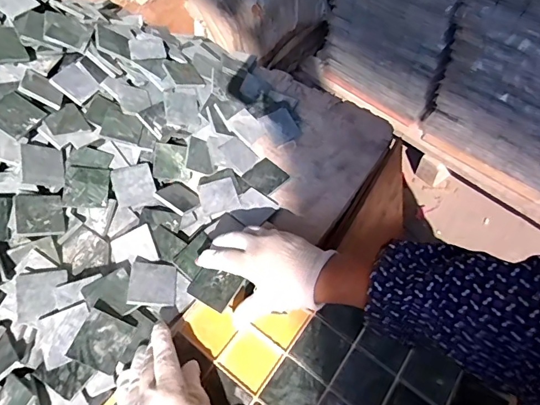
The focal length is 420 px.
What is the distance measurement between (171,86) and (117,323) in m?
0.329

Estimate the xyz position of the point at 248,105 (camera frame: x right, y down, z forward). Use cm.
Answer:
(-3.3, -15.0, 64.8)

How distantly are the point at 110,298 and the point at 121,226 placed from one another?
0.103m

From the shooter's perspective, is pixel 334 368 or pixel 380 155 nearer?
pixel 334 368

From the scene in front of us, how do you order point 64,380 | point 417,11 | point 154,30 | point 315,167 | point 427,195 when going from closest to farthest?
1. point 64,380
2. point 315,167
3. point 154,30
4. point 417,11
5. point 427,195

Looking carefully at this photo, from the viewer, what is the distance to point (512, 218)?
1136mm

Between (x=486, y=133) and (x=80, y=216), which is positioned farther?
(x=486, y=133)

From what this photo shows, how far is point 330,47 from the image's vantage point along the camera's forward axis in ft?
4.231

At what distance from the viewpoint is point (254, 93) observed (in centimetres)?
67.7

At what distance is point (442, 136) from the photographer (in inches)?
45.62

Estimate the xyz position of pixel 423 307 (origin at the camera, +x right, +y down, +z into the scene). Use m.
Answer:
(0.132, 0.090, 0.374)

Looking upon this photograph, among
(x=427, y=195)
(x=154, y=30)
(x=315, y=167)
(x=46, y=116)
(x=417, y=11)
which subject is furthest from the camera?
(x=427, y=195)

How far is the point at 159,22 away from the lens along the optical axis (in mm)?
1002

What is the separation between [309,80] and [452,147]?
0.525m

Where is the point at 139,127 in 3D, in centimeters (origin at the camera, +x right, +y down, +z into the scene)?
(-17.8, -10.3, 57.2)

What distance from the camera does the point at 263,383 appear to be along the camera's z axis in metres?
0.445

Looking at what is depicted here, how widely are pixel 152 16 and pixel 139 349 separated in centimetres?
83.2

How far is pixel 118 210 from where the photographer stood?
536 millimetres

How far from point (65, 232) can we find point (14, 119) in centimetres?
14.3

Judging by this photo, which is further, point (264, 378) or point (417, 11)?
point (417, 11)

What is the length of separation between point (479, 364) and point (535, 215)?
793 millimetres

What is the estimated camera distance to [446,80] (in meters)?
1.059

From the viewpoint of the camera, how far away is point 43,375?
0.428 m
